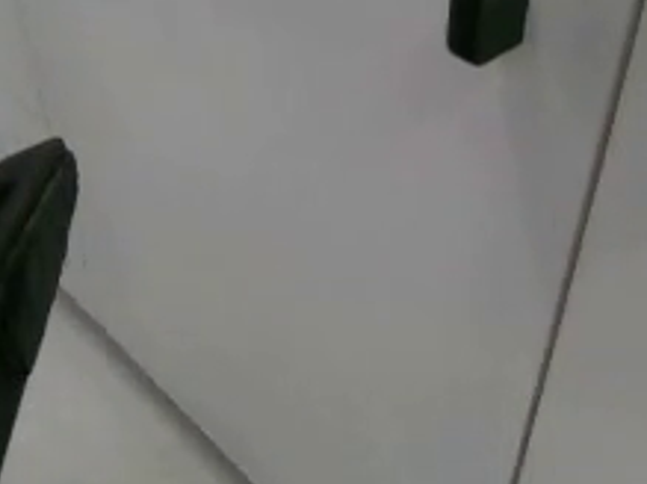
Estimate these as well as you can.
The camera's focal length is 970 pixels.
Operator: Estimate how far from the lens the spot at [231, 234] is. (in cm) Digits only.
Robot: 49.5
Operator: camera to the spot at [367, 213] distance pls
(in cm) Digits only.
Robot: 37.7
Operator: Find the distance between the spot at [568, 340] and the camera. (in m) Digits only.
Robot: 0.317
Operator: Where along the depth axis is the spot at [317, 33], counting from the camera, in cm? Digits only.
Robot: 33.7
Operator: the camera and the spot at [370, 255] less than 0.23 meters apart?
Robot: No.
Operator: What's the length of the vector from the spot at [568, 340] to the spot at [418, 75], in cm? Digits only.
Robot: 10.1
